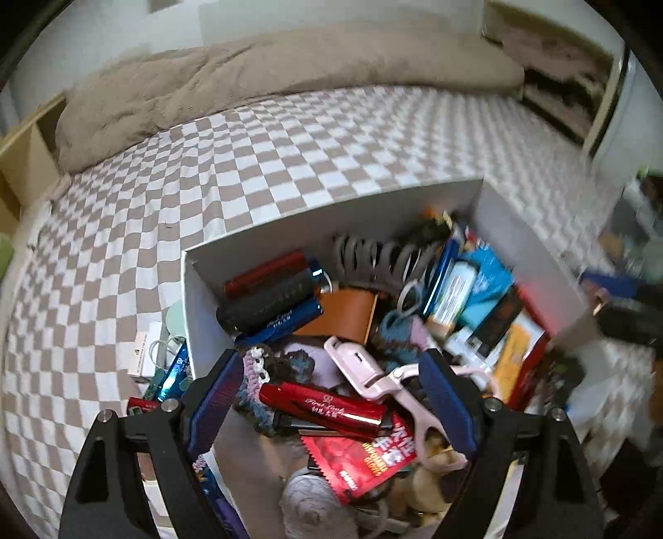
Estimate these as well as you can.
Pick the nearer of the white box at [332, 203] and the spot at [480, 199].
=> the white box at [332, 203]
